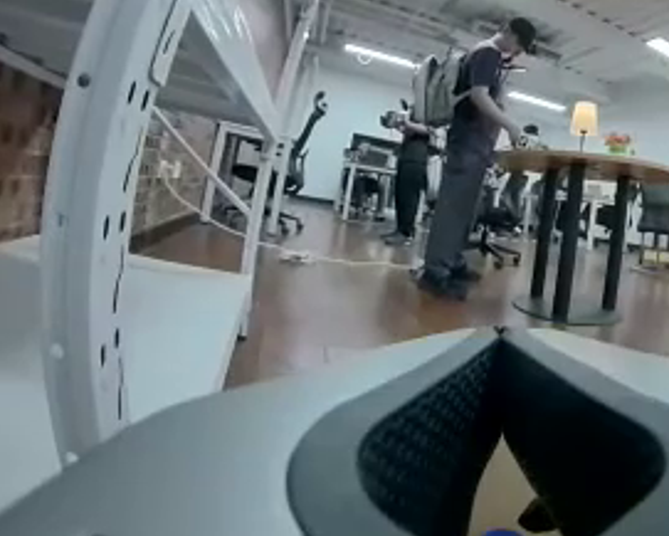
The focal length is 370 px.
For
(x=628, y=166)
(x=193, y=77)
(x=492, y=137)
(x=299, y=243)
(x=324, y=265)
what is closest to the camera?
(x=193, y=77)

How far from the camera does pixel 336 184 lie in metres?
5.122

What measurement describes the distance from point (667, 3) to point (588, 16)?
981mm

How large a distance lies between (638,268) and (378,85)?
12.994ft

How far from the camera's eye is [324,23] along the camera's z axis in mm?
4294

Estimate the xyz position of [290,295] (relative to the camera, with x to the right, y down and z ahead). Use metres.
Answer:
(-0.181, 0.111, 1.697)

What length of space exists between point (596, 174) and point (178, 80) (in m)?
1.692

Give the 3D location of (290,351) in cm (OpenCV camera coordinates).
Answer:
(-12.8, 23.6, 117.7)

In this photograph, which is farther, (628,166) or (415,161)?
(415,161)

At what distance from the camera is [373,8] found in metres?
4.148

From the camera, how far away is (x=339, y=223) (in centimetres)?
420.0

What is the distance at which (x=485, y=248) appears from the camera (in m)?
2.980

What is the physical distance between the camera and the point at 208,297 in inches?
36.81

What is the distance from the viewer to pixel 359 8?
13.718ft

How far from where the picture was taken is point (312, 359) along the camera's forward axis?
1142mm

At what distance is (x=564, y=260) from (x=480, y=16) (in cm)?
381.2

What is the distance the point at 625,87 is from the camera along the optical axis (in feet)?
12.366

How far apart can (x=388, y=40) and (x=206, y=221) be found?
130.17 inches

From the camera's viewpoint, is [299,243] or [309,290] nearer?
[309,290]

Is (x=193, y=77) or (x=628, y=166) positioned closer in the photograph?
(x=193, y=77)

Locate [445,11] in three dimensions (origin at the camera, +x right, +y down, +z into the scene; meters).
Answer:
(1.149, -3.124, 3.779)

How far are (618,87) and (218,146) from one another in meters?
5.136

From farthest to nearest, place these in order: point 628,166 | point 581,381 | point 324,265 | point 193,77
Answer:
point 324,265
point 628,166
point 193,77
point 581,381
